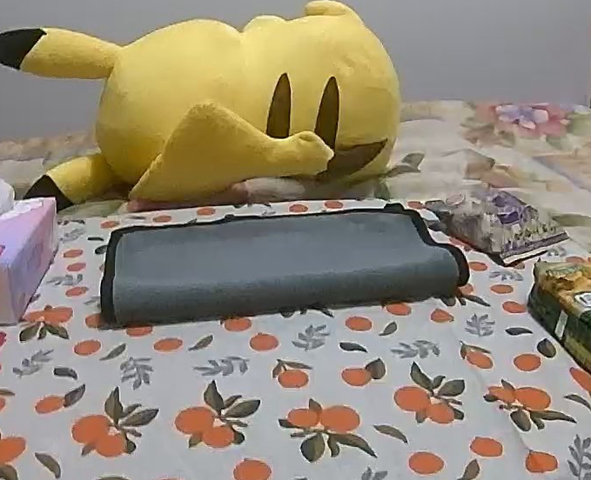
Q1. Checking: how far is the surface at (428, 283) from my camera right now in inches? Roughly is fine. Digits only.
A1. 21

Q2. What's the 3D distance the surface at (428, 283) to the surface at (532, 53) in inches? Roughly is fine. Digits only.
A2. 67

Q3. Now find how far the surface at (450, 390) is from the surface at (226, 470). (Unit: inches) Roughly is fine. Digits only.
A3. 7

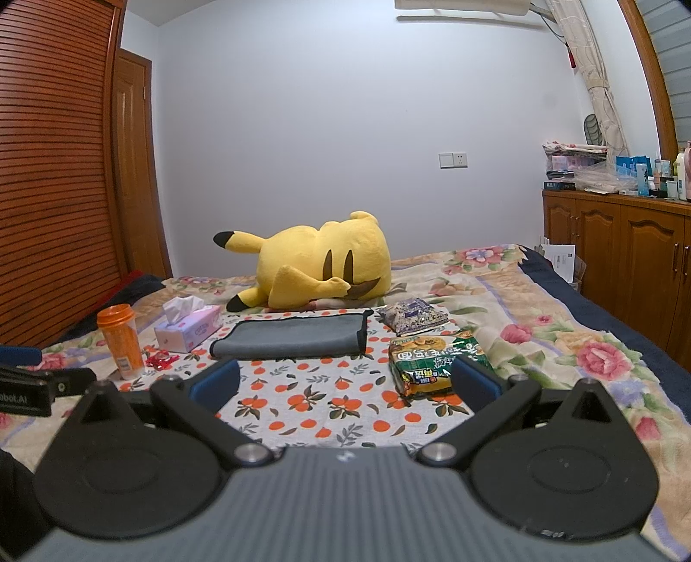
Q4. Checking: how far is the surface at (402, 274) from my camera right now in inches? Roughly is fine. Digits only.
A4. 42

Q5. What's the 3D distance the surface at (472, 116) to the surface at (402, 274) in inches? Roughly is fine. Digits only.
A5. 51

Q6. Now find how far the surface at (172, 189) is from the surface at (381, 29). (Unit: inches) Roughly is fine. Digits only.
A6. 71

